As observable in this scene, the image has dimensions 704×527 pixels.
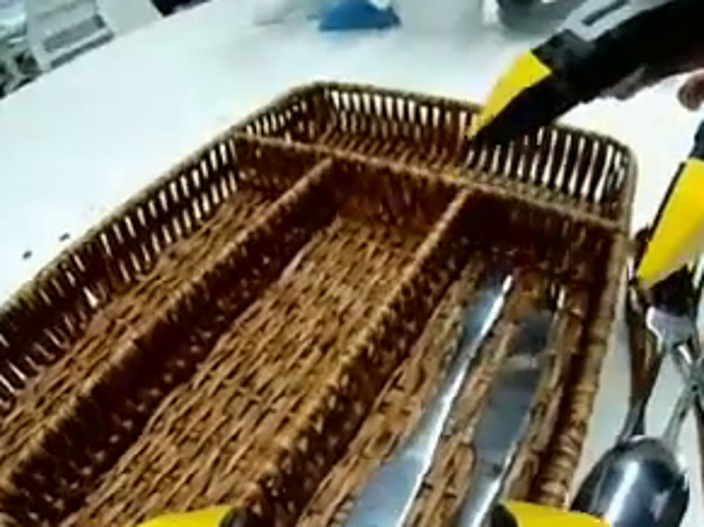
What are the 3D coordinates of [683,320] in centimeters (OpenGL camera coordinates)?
(17.3, -2.7, -22.5)

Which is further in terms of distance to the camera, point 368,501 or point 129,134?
point 129,134

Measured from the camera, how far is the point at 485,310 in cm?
24.8

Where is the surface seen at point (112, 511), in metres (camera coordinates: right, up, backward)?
(-0.098, -0.100, -0.174)

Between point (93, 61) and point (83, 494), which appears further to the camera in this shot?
point (93, 61)

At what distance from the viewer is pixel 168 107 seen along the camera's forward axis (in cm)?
51.7

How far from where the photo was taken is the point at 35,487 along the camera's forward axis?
0.511 feet

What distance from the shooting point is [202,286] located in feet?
0.74

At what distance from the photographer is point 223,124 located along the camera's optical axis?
0.46 metres

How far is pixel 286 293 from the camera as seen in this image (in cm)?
26.7

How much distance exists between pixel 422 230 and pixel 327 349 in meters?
0.09

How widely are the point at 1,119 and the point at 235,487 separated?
701mm

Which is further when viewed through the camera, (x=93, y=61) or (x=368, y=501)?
(x=93, y=61)

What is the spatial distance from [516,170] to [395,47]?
1.183 ft

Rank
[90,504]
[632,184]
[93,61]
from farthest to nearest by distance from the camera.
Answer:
[93,61] → [632,184] → [90,504]

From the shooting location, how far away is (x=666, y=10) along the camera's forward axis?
163 millimetres

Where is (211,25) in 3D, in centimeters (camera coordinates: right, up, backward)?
(-24.8, 43.0, -82.2)

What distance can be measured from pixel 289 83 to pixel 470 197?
13.58 inches

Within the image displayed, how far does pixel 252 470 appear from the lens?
19.0cm

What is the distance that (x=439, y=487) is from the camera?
182 mm

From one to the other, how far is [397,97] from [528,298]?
7.09 inches

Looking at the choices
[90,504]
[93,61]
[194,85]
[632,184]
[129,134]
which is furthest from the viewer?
[93,61]

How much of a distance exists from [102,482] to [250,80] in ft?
1.56
